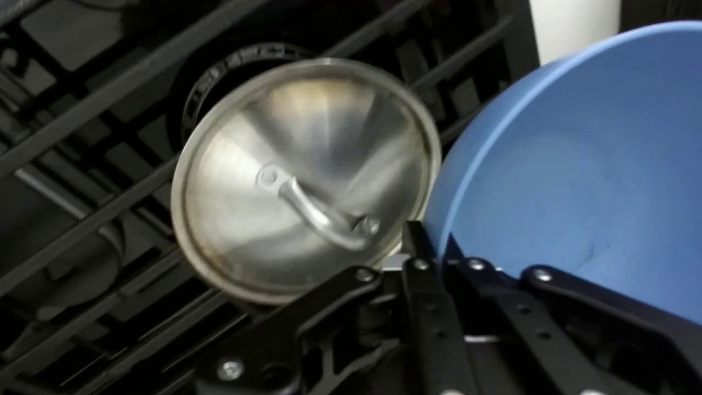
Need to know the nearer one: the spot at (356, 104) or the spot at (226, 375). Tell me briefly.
The spot at (226, 375), by the look of it.
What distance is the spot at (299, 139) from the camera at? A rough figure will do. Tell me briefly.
Depth: 0.26 m.
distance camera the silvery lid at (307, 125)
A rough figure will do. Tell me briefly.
The camera is 0.25 m from the silvery lid at (307, 125).
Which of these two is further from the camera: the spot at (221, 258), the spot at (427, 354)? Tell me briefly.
Farther: the spot at (221, 258)
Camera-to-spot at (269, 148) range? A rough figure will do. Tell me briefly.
That's 0.25 m.
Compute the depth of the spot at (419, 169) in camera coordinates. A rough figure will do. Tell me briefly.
0.29 m or so.
